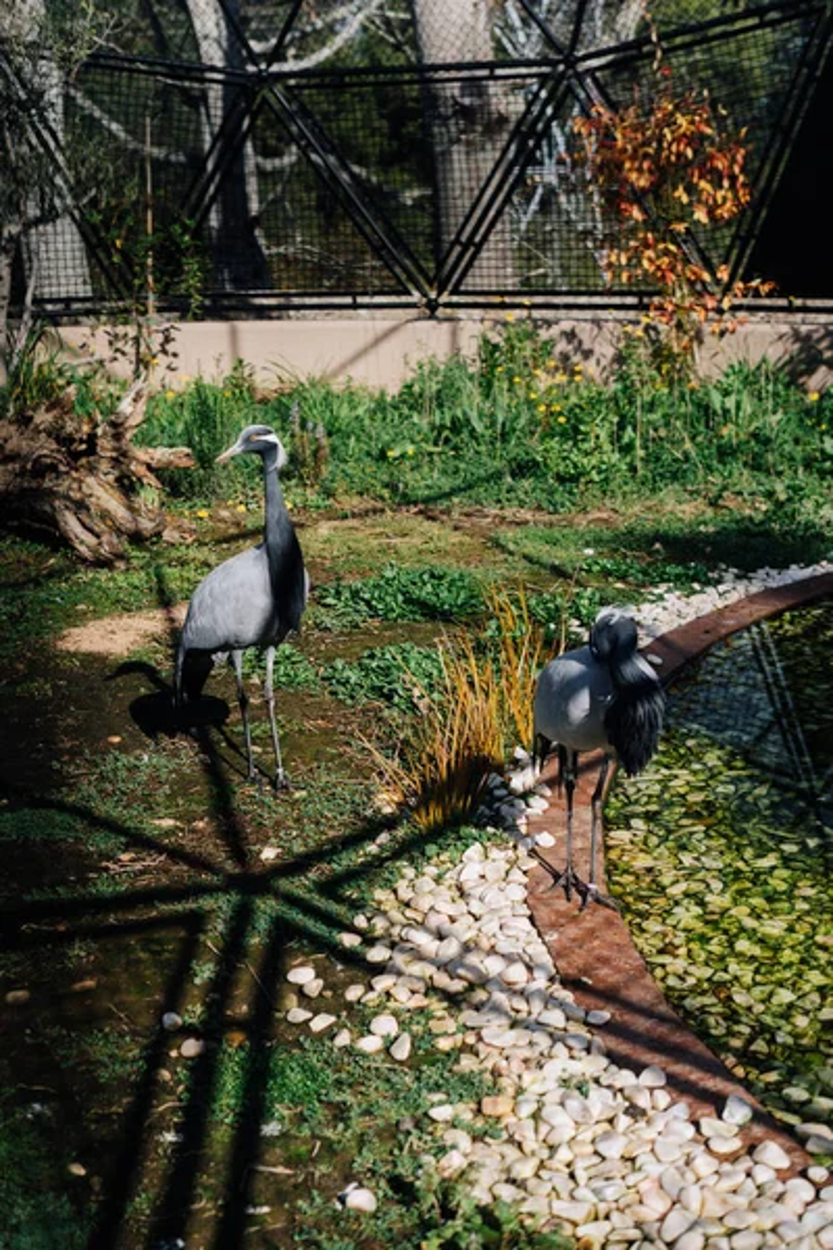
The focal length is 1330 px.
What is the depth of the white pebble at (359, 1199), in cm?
285.4
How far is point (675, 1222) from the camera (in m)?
2.762
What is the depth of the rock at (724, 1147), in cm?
295.7
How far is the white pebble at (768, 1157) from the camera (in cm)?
291.8
